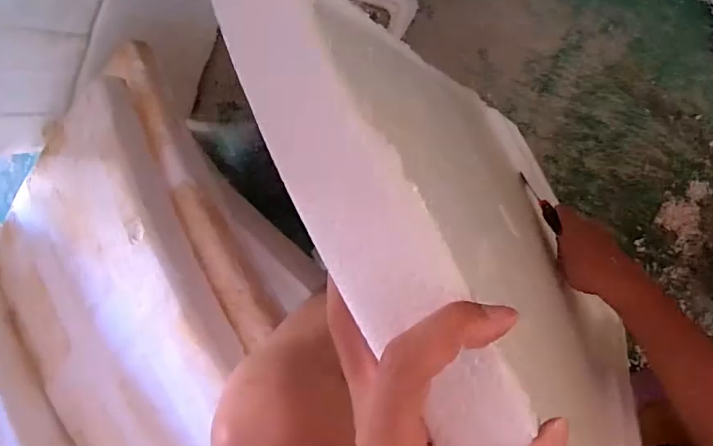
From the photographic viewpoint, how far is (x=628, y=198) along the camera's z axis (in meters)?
0.662

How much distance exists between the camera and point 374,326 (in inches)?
7.91

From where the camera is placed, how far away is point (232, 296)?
0.572m

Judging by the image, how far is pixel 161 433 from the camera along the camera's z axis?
582 millimetres

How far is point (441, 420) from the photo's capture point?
0.190 m

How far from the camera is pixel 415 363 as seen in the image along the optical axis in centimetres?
17.2

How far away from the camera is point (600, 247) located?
0.492 metres

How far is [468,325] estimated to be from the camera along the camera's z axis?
168 mm
